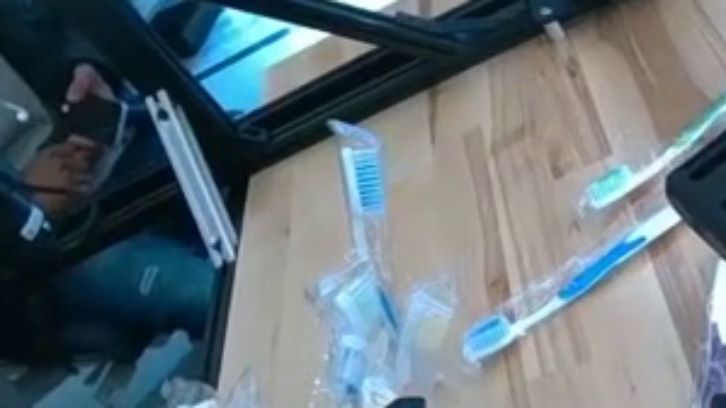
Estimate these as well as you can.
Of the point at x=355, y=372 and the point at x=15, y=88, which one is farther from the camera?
the point at x=15, y=88

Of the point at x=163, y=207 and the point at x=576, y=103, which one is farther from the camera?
the point at x=163, y=207

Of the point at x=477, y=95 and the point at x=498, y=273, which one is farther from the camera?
the point at x=477, y=95

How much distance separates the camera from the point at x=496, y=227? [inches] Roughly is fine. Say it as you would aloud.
twenty-one inches

